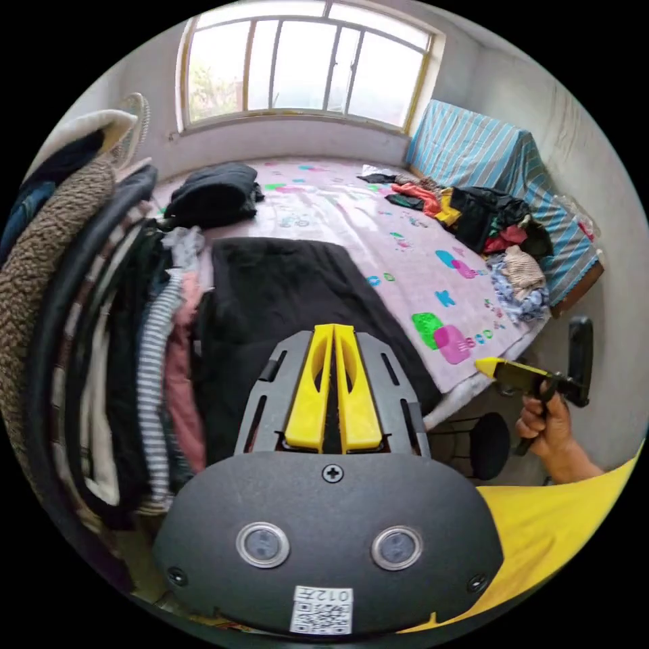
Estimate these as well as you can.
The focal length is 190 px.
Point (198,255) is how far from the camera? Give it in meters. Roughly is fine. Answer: roughly 0.64 m
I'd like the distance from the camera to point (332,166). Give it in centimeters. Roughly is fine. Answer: roughly 142 cm
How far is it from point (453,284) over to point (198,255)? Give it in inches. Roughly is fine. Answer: roughly 44 in
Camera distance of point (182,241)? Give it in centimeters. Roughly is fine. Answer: roughly 58 cm
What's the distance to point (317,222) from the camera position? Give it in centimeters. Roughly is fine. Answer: roughly 82 cm
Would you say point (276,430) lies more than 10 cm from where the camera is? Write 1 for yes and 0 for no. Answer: 0
